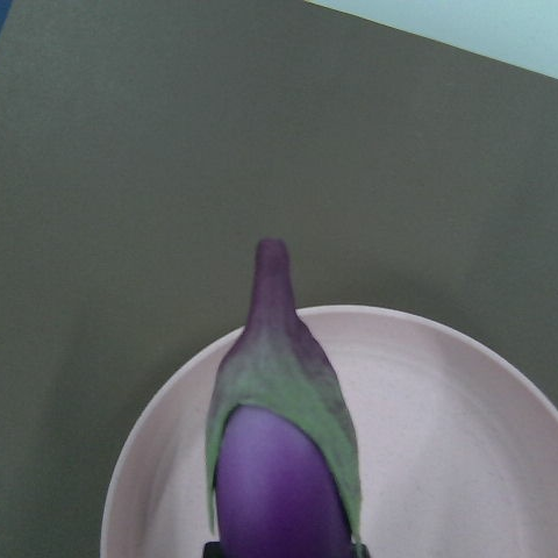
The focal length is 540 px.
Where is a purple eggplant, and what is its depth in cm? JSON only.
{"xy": [283, 453], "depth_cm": 13.0}
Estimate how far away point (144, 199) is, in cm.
26.2
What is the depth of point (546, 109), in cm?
24.7
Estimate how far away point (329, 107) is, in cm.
25.7
